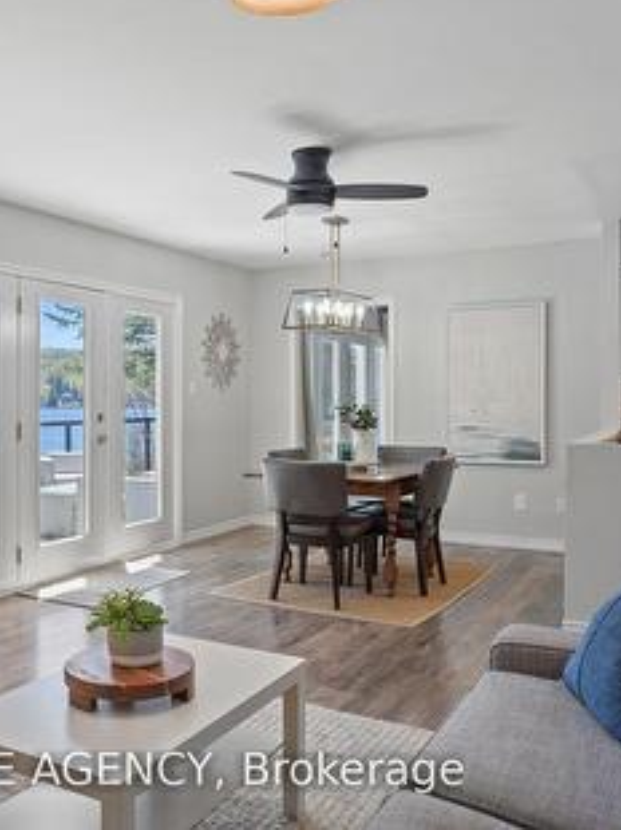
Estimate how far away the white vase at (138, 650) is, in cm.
213.3
